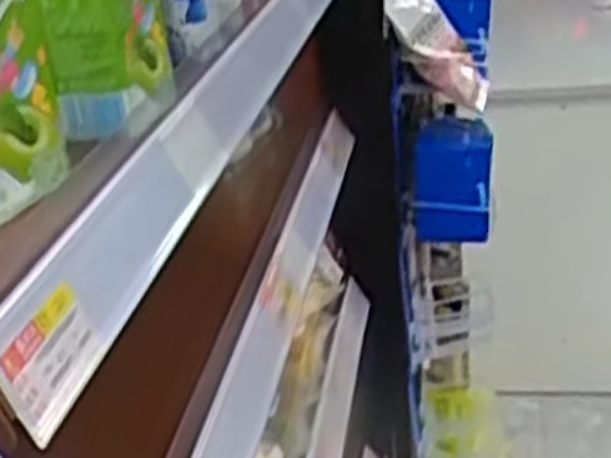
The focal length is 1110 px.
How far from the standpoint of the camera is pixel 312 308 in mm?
1112

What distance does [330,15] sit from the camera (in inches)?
48.49

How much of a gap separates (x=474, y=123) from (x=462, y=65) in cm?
12.0

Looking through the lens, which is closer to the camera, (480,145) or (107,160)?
(107,160)

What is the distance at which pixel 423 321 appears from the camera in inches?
58.18

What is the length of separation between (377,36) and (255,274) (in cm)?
51.1

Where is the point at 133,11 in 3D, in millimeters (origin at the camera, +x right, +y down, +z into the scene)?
(-90, -114, 582)

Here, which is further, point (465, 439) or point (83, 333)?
point (465, 439)

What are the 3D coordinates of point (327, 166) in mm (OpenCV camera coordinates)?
(23, -64, 1139)

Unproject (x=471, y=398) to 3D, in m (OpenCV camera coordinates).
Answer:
(0.257, 0.262, 1.720)

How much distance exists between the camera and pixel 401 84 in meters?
1.294

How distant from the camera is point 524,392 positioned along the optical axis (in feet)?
9.433

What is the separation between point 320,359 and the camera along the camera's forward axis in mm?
1079

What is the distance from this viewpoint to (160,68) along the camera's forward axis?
0.586 meters

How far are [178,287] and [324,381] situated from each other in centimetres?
41.2

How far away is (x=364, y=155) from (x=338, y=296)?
194 millimetres

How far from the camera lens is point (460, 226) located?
1.307 meters

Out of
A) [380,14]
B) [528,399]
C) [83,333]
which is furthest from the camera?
[528,399]

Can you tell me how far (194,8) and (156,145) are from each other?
192 mm

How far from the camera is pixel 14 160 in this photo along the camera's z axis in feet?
1.485

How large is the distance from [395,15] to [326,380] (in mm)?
421

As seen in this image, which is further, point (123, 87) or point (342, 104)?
point (342, 104)

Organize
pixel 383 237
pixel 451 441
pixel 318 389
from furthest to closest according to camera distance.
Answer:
pixel 451 441 > pixel 383 237 > pixel 318 389
